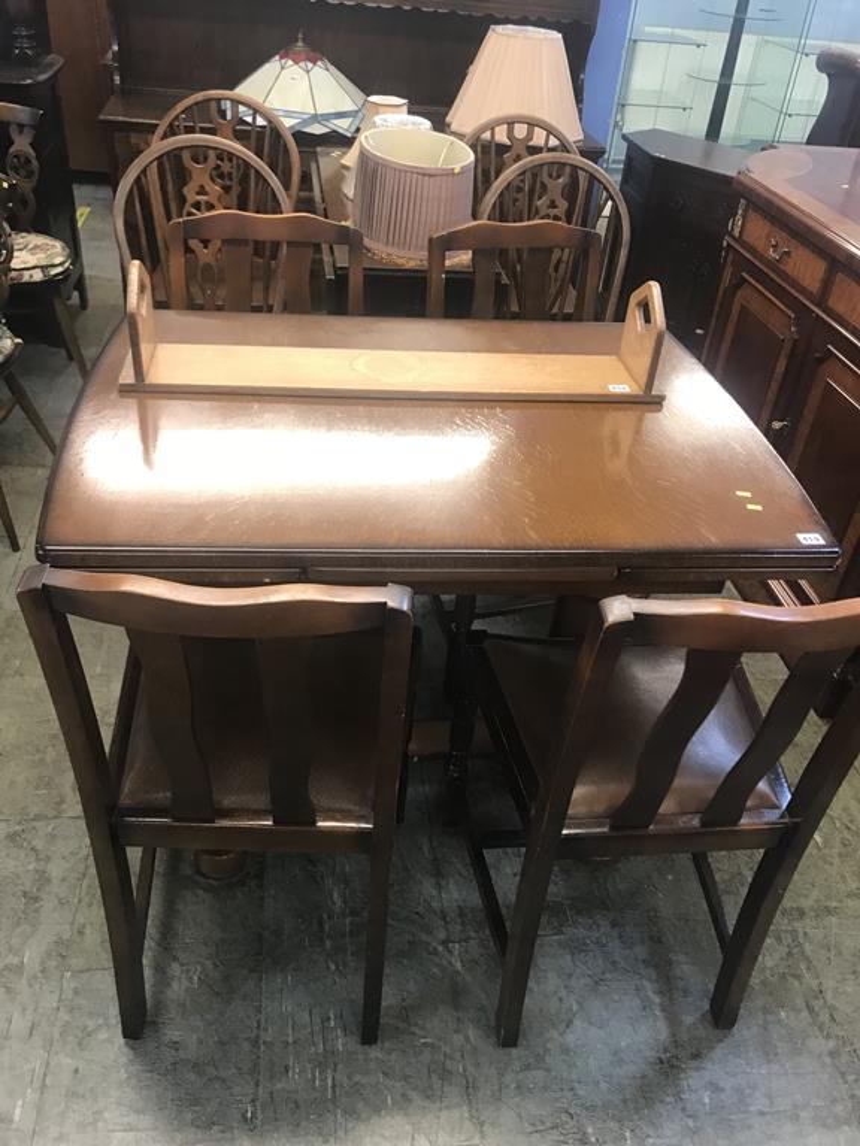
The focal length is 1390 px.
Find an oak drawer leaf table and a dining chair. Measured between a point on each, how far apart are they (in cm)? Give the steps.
Oak drawer leaf table: at (424, 472), depth ≈ 182.3 cm
Dining chair: at (229, 731), depth ≈ 172.4 cm
Gap across the image ≈ 41.0 cm
Depth gap = 182.3 − 172.4 = 9.9 cm
Straight-line distance = √(gap across the image² + depth gap²) = √(41.0² + 9.9²) = 42.2 cm
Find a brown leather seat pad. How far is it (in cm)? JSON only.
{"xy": [626, 727], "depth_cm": 178.4}
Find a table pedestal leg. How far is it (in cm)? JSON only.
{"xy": [460, 709], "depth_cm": 202.9}
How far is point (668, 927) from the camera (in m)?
2.03
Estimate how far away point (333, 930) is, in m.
1.98
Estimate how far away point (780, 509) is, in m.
1.83
